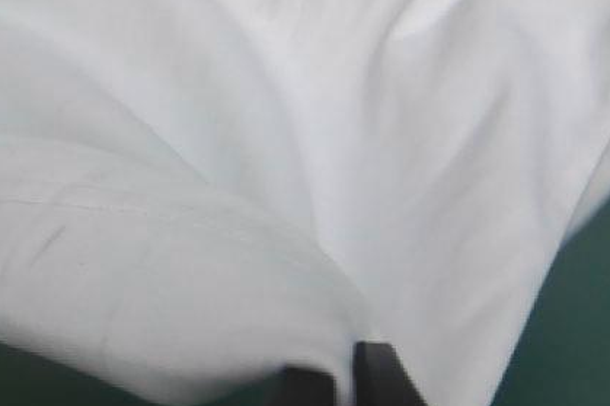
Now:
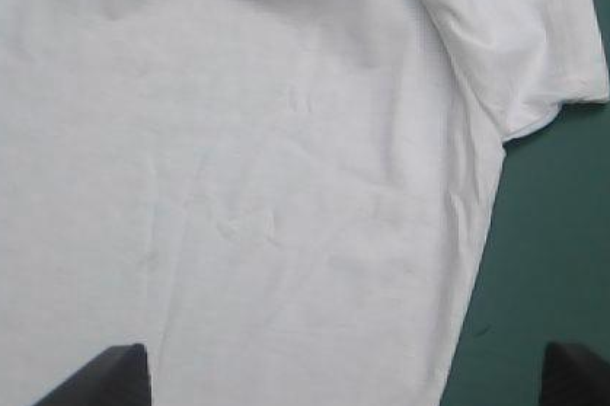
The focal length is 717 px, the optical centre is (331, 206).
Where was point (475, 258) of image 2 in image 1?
out of view
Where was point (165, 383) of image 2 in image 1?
out of view
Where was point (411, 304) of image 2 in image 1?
out of view
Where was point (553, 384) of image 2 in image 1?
on the gripper
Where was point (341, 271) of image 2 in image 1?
out of view
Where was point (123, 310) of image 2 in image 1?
out of view
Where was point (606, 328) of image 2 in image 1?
out of view
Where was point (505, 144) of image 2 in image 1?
out of view
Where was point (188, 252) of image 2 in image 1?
out of view
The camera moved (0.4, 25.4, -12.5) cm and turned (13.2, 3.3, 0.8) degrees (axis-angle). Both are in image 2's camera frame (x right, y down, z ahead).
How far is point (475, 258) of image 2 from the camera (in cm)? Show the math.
Same point in image 1: out of view, so can't triangulate
Depth by eye ≈ 35.5 cm
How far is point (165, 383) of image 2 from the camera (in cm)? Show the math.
Same point in image 1: out of view, so can't triangulate
Depth by eye ≈ 35.1 cm
